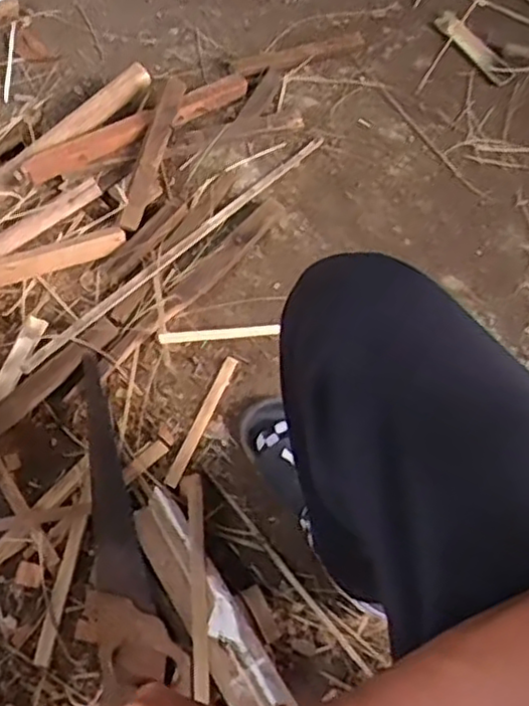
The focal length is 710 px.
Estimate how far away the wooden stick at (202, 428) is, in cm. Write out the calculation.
Edge pixels: (234, 357), (168, 487)
True size ≈ 18.6 cm
Size in pixels = √((234 - 168)² + (487 - 357)²) = 146 px
Distance from the camera = focal length · true size / size in pixels = 710 · 18.6 / 146 = 90.5 cm
